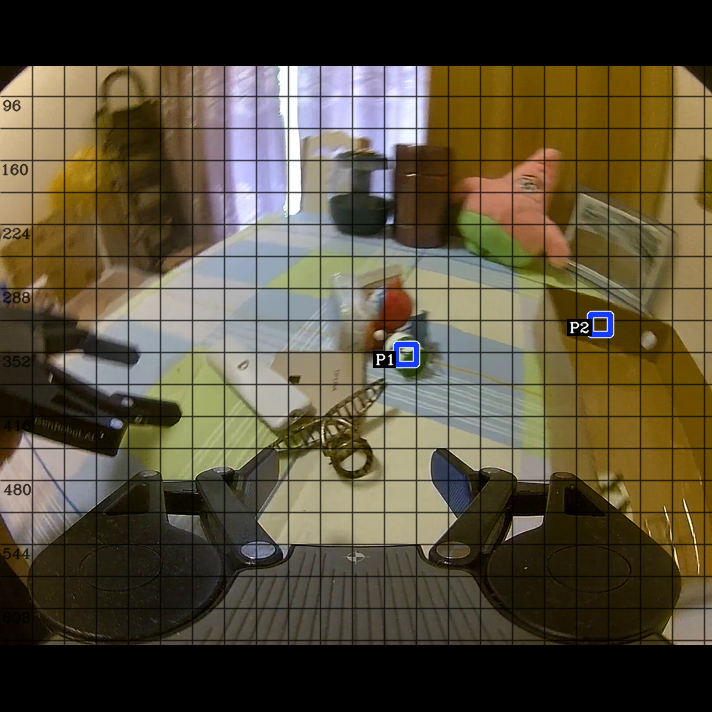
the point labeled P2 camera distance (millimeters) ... 332
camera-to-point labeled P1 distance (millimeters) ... 295
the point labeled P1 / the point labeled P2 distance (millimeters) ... 268
